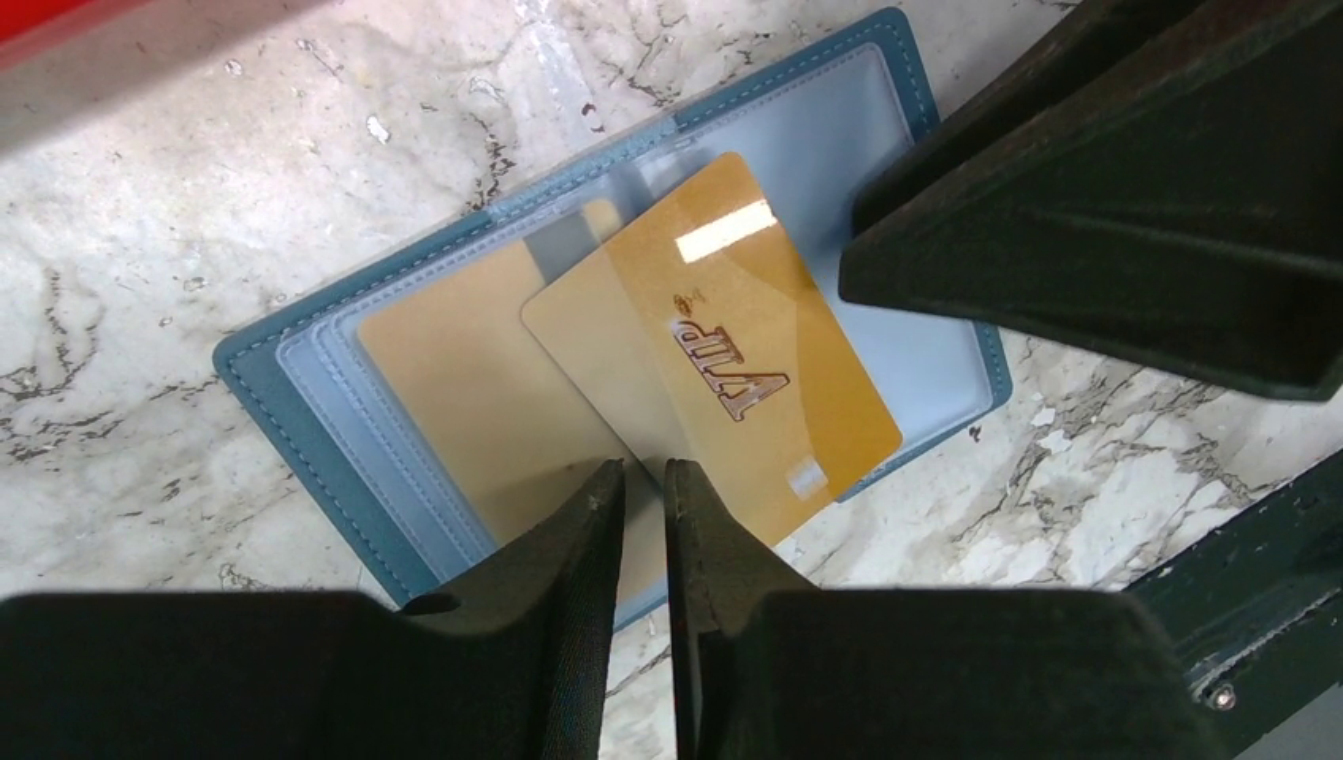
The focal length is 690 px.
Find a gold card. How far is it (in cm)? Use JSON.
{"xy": [688, 328], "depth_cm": 14.4}
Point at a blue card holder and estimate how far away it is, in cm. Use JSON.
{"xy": [822, 117], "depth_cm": 15.0}
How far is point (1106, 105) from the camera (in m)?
0.100
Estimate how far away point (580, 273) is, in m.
0.135
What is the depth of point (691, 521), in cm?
10.4
